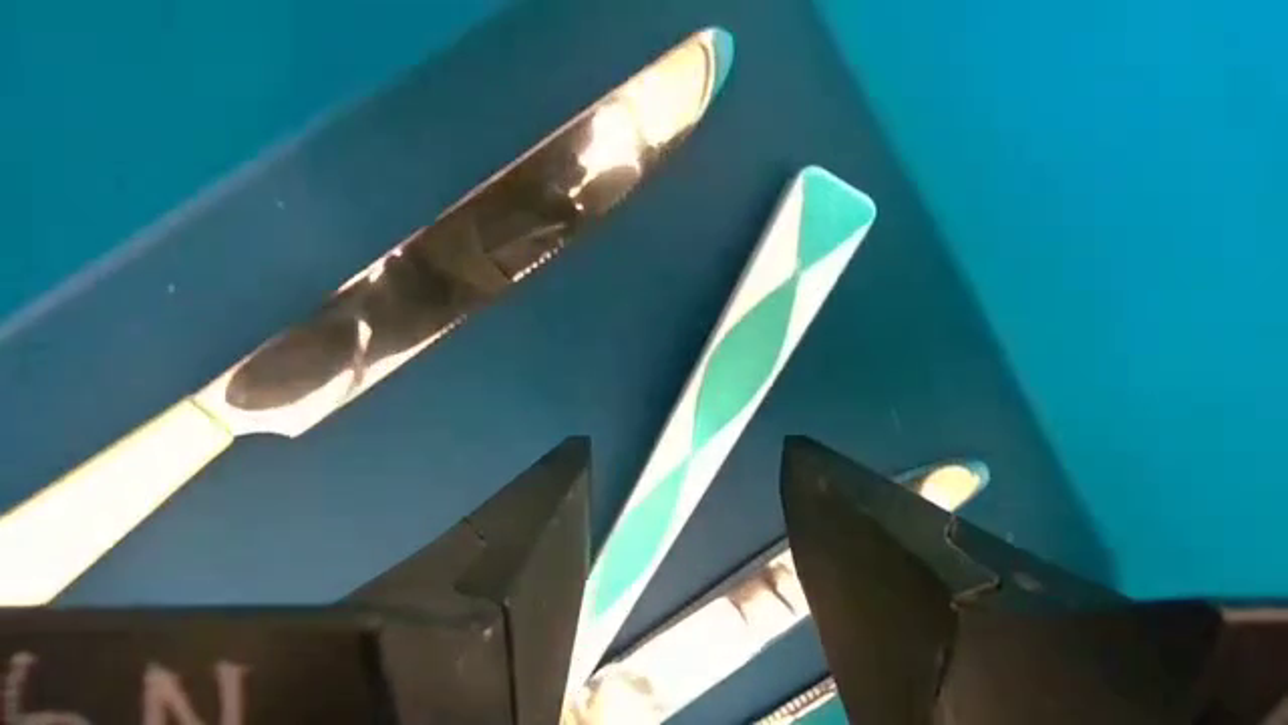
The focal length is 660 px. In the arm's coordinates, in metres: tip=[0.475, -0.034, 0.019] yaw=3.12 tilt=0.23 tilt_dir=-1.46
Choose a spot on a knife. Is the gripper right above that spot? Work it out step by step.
Knife: pixel (463, 240)
Where the gripper would land: (700, 444)
Offset right in the image ≈ -0.043 m
Offset up in the image ≈ 0.038 m
Image right, in the arm's axes = (cos(yaw), sin(yaw)) = (cos(3.12), sin(3.12)) = (-1.000, 0.022)
Image up, in the arm's axes = (-sin(yaw), cos(yaw)) = (-0.022, -1.000)
Move = offset right * image right + offset up * image up = -0.043 * (-1.000, 0.022) + 0.038 * (-0.022, -1.000) = (0.042, -0.039) m
Goal = tip + move = (0.475, -0.034) + (0.042, -0.039) = (0.517, -0.073) m
Length of the move = sqrt(0.042^2 + (-0.039)^2) = 0.057 m
Lined up (within 0.02 m)? 0.057 >= 0.02, so no
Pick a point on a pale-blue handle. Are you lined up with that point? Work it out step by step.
Pale-blue handle: pixel (755, 353)
Where the gripper would land: (700, 444)
Offset right in the image ≈ 0.010 m
Offset up in the image ≈ 0.017 m
Image right, in the arm's axes = (cos(yaw), sin(yaw)) = (cos(3.12), sin(3.12)) = (-1.000, 0.022)
Image up, in the arm's axes = (-sin(yaw), cos(yaw)) = (-0.022, -1.000)
Move = offset right * image right + offset up * image up = 0.010 * (-1.000, 0.022) + 0.017 * (-0.022, -1.000) = (-0.010, -0.017) m
Goal = tip + move = (0.475, -0.034) + (-0.010, -0.017) = (0.465, -0.051) m
Length of the move = sqrt((-0.010)^2 + (-0.017)^2) = 0.01972 m
Lined up (within 0.02 m)? 0.01972 < 0.02, so yes
